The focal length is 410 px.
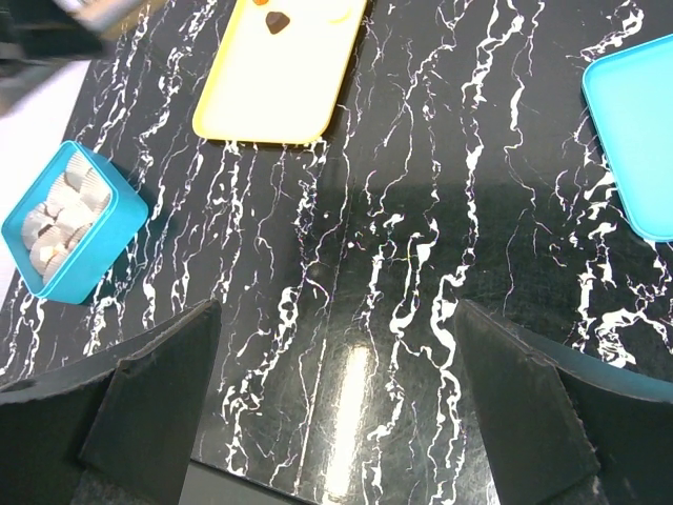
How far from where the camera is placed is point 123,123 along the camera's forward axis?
2.203ft

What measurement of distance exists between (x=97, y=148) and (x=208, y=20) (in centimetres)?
28.0

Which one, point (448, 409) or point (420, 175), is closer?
point (448, 409)

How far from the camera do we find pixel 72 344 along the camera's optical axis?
1.895 feet

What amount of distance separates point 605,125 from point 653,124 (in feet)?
0.120

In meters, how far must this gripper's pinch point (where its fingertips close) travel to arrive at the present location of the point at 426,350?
0.260

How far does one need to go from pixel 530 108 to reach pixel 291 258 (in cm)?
29.5

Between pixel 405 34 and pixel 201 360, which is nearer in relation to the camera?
pixel 201 360

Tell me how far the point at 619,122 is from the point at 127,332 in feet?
1.988

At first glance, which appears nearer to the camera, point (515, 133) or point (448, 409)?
point (448, 409)

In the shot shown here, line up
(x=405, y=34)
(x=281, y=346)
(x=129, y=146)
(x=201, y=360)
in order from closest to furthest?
(x=201, y=360) < (x=281, y=346) < (x=405, y=34) < (x=129, y=146)

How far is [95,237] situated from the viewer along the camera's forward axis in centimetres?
54.5

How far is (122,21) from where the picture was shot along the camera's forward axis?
1.130 feet

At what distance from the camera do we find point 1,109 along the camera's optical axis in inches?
11.93

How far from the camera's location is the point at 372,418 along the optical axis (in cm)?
38.9

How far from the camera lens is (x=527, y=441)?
0.092m

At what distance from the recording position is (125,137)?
65.9cm

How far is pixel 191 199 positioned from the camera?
56.1 cm

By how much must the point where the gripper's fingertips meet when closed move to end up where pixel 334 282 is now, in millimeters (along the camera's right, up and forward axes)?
(-5, -8, 293)

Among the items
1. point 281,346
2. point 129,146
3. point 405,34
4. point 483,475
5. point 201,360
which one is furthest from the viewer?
point 129,146

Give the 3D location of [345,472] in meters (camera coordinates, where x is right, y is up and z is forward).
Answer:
(0.004, -0.203, 0.385)

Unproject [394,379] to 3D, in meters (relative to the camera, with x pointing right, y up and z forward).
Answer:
(0.051, -0.116, 0.391)

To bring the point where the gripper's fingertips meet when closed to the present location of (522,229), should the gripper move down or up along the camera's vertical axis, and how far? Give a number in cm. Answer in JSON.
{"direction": "up", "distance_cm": 4.5}

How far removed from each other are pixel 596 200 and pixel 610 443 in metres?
0.361

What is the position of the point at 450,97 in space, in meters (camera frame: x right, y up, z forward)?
(0.120, 0.175, 0.449)

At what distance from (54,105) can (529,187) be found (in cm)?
83.5

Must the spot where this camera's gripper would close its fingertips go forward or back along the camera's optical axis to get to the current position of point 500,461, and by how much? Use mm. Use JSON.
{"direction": "back", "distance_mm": 40}
